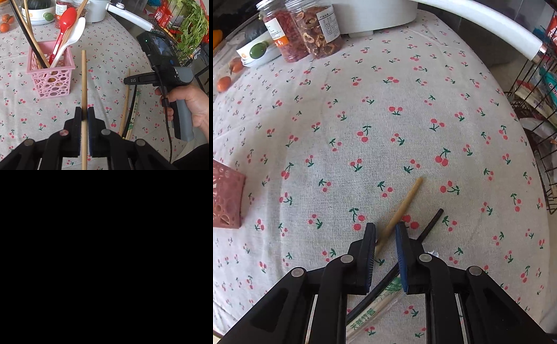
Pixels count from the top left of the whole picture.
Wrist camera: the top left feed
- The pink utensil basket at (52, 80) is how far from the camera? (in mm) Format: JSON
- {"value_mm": 182}
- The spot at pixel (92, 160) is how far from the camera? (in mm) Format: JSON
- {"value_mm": 187}
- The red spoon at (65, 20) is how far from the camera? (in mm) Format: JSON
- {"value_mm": 166}
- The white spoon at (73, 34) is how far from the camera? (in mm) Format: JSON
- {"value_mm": 184}
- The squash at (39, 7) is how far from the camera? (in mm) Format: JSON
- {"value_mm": 290}
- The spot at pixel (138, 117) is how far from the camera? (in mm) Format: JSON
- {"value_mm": 271}
